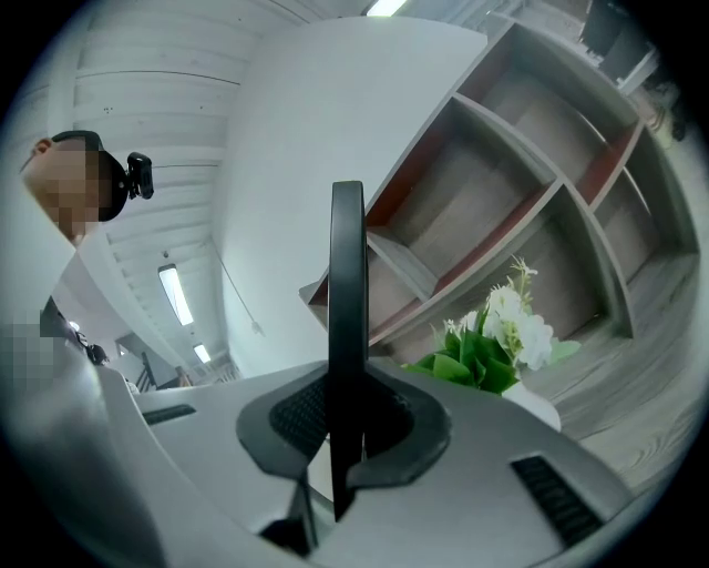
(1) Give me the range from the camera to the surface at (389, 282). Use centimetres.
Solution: About 48.3 cm.
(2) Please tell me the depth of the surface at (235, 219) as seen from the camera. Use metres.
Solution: About 1.048 m from the camera.
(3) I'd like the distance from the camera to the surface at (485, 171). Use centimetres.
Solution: It's roughly 26.1 cm from the lens.
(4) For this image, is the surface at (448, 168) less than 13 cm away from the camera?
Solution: No
